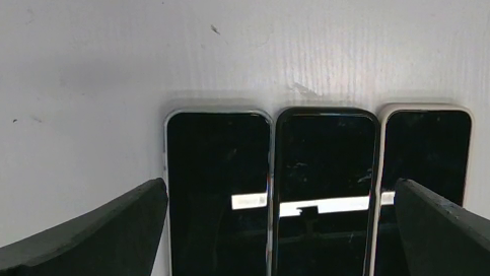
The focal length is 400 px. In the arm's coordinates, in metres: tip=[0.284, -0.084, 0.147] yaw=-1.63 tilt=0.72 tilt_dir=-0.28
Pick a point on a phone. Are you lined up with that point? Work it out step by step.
Phone: pixel (217, 151)
Spot straight below the gripper: (248, 133)
Error right in the picture ≈ -0.021 m
Error up in the picture ≈ -0.011 m
Picture right, in the arm's axes = (cos(yaw), sin(yaw)) = (cos(-1.63), sin(-1.63)) = (-0.059, -0.998)
Picture up, in the arm's axes = (-sin(yaw), cos(yaw)) = (0.998, -0.059)
Move = error right · picture right + error up · picture up = -0.021 · (-0.059, -0.998) + (-0.011) · (0.998, -0.059) = (-0.010, 0.022) m
Goal = tip + move = (0.284, -0.084) + (-0.010, 0.022) = (0.274, -0.062) m
Distance to move = √((-0.010)² + 0.022²) = 0.024 m
Lined up (within 0.02 m)? 0.024 ≥ 0.02, so no
